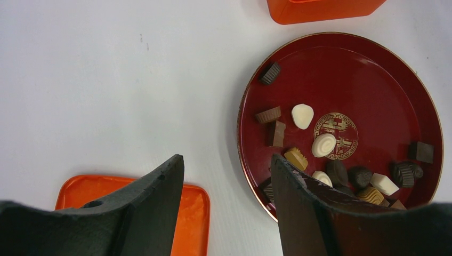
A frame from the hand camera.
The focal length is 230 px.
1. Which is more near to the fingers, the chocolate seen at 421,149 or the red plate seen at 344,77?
The red plate
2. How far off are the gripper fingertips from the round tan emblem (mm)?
247 millimetres
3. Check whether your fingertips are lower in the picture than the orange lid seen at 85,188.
No
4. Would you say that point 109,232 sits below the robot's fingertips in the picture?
Yes
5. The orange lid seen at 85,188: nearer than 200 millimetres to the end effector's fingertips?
No
